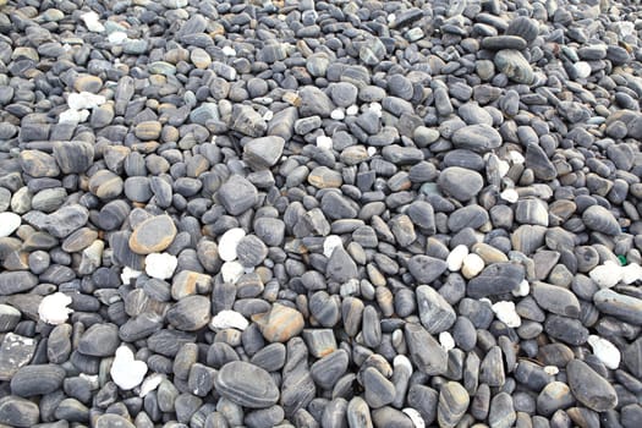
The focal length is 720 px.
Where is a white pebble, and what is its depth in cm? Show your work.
Position in the image: (127, 369)
Edge pixels: (121, 346), (132, 388)
Size in the image = sqrt((132 - 121)^2 + (388 - 346)^2) = 43 px
Physical size: about 5.6 cm
Depth = focal length * physical size / size in the image = 720 * 5.6 / 43 = 93.8 cm
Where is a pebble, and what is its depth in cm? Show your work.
Position in the image: (246, 385)
Edge pixels: (218, 373), (278, 398)
Size in the image = sqrt((278 - 218)^2 + (398 - 373)^2) = 65 px
Physical size: about 8.1 cm
Depth = focal length * physical size / size in the image = 720 * 8.1 / 65 = 89.7 cm
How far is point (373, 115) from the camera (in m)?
1.20
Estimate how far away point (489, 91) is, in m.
1.25
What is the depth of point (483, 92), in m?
1.26
